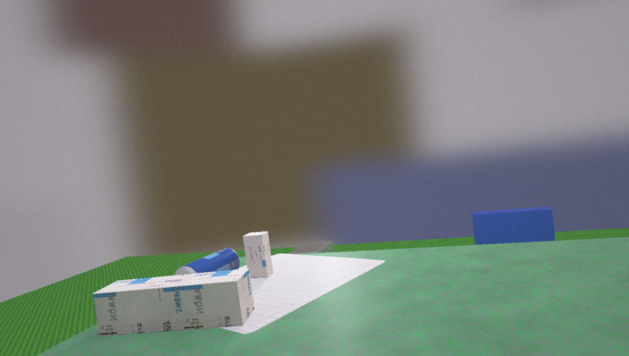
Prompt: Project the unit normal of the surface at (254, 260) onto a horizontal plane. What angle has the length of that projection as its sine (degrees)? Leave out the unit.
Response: 90

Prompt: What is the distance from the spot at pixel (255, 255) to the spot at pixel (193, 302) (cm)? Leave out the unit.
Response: 23

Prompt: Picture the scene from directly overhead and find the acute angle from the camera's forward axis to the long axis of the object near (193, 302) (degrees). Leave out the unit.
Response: 82

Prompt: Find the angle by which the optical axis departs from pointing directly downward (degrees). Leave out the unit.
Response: 87

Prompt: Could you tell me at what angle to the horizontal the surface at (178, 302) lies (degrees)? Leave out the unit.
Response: 90

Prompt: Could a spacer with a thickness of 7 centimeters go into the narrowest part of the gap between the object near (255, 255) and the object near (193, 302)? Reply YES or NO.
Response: YES

